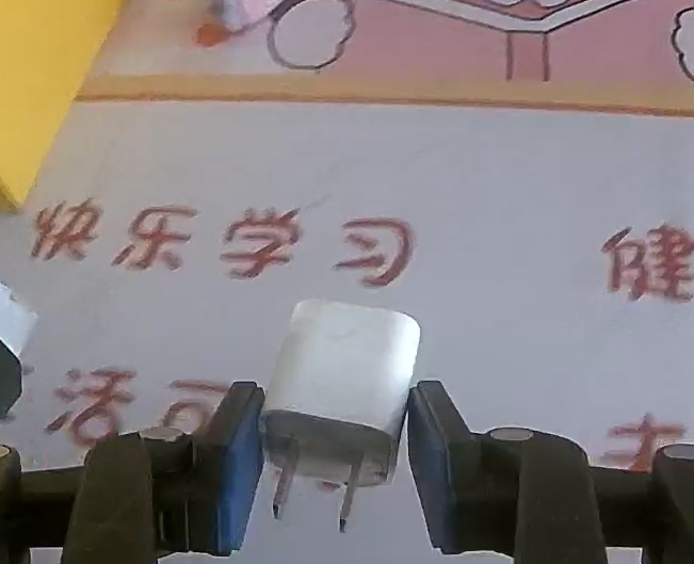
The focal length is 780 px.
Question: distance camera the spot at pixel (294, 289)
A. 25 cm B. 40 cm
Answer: A

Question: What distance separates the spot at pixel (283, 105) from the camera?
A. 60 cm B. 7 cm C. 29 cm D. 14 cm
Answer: C

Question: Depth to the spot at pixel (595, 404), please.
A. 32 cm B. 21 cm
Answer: B

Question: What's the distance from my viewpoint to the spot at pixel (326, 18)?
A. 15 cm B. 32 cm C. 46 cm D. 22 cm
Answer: B

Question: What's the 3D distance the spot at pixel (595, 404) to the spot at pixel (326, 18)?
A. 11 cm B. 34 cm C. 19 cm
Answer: C

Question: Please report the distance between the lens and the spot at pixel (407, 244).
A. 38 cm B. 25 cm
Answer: B

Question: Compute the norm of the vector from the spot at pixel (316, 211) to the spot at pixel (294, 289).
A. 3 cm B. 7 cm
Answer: A

